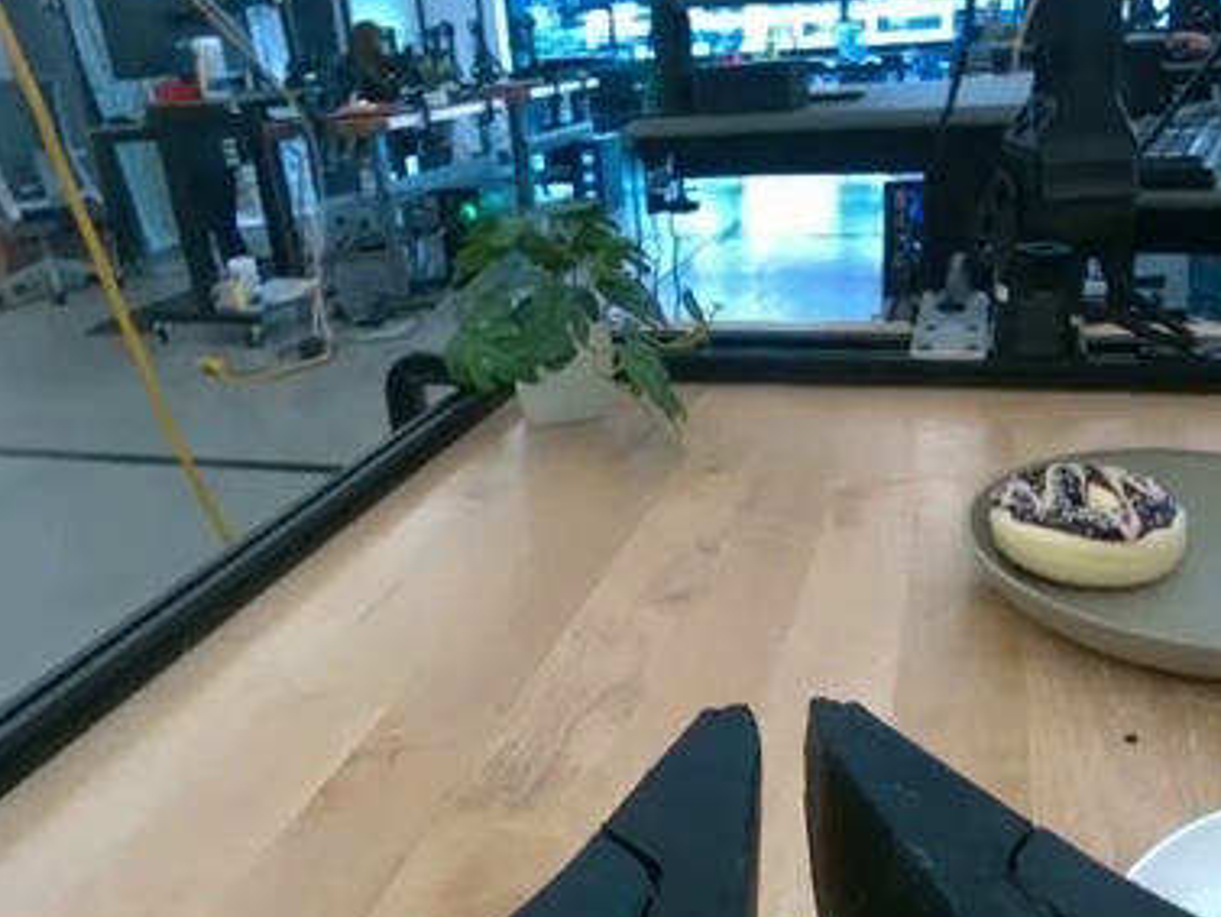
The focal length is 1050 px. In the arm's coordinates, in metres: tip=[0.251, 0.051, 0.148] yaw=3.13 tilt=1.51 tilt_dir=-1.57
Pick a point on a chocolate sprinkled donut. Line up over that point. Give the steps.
Chocolate sprinkled donut: pixel (1086, 516)
Going straight down, the gripper lands: below the image
Error right in the image ≈ 0.153 m
Error up in the image ≈ 0.313 m
Image right, in the arm's axes = (cos(yaw), sin(yaw)) = (cos(3.13), sin(3.13)) = (-1.000, 0.012)
Image up, in the arm's axes = (-sin(yaw), cos(yaw)) = (-0.012, -1.000)
Move = error right × image right + error up × image up = 0.153 × (-1.000, 0.012) + 0.313 × (-0.012, -1.000) = (-0.157, -0.311) m
Goal = tip + move = (0.251, 0.051) + (-0.157, -0.311) = (0.094, -0.260) m
Distance to move = √((-0.157)² + (-0.311)²) = 0.348 m
Already lined up (within 0.02 m)? 0.348 ≥ 0.02, so no
